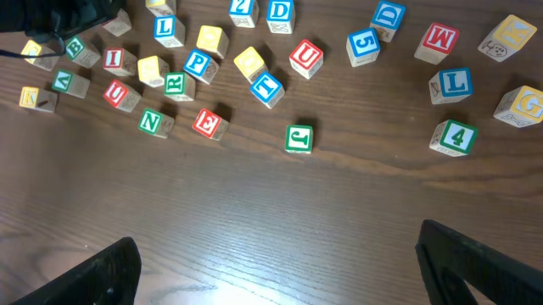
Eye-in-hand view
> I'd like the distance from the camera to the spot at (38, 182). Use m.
0.423
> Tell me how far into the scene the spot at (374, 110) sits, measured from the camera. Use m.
0.336
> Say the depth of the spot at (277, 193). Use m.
0.349
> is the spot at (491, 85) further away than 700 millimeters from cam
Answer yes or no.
no
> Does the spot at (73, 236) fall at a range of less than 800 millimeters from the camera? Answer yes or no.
yes
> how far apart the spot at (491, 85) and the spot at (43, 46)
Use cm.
61.0
